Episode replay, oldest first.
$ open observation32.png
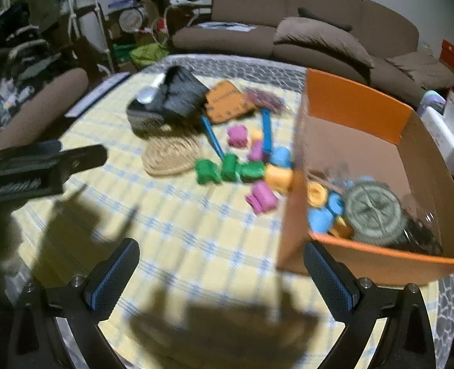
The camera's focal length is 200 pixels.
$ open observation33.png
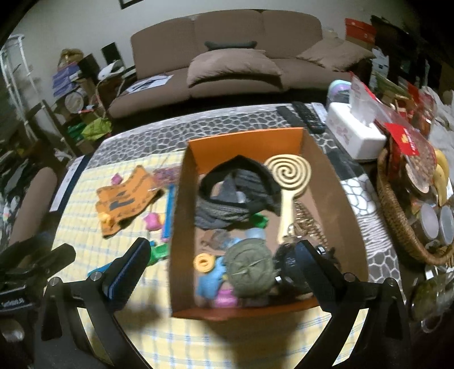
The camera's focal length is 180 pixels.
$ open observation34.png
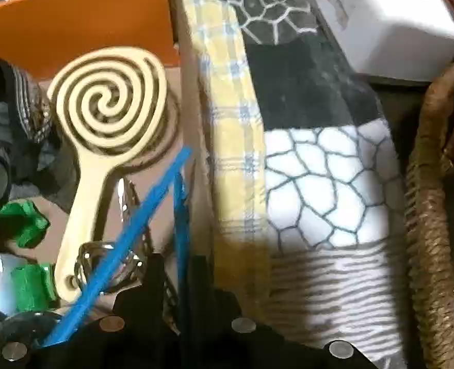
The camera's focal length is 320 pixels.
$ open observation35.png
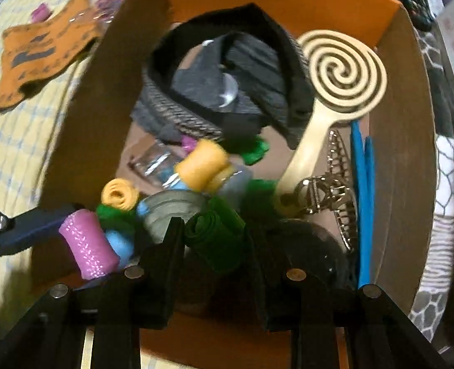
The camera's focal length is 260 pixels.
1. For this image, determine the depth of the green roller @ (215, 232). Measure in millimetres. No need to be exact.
108
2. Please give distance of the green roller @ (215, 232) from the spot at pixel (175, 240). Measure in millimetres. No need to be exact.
18
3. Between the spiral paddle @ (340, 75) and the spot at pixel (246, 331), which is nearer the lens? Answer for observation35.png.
spot at pixel (246, 331)
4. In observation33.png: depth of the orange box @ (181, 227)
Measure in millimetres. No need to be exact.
251
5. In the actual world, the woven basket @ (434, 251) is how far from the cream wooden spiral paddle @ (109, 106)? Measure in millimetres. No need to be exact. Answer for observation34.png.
221
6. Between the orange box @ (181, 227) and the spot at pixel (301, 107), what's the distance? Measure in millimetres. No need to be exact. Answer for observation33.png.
531
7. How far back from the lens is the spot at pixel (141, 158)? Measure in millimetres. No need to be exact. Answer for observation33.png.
469
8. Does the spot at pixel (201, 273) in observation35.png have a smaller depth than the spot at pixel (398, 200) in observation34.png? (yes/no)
yes
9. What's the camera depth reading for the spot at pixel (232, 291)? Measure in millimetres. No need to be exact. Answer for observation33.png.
206
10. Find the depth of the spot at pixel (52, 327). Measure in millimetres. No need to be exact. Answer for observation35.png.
50
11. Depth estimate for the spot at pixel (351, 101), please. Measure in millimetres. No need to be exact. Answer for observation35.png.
195
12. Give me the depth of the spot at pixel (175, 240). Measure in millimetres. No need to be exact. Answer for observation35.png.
100
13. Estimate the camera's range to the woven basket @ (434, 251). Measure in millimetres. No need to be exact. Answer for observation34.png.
150
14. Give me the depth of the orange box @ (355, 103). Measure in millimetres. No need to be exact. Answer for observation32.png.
274
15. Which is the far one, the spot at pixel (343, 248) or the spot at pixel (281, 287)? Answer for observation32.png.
spot at pixel (281, 287)
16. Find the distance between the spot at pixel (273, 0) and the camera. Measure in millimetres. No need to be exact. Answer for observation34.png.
295
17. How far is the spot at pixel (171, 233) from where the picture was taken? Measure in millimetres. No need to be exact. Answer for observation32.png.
202
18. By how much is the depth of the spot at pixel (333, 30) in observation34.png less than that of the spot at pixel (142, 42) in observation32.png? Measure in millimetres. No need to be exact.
780
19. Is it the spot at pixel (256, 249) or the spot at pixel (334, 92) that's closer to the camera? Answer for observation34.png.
spot at pixel (256, 249)
